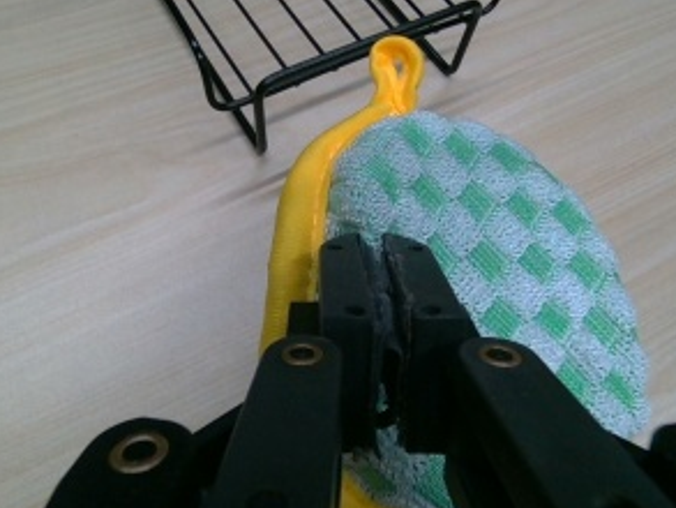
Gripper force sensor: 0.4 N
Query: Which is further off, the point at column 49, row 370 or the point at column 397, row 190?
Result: The point at column 49, row 370.
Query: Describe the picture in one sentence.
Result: A robot gripper is over a rounded, checkered fabric pad with a hanging loop, lying on a wood-grain surface near a wire rack.
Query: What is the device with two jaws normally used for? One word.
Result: Gripping
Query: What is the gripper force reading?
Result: The gripper force reading is 0.4 N.
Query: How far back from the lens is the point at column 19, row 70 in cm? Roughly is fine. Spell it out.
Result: Twenty-three centimetres.
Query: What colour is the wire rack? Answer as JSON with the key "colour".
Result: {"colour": "black"}
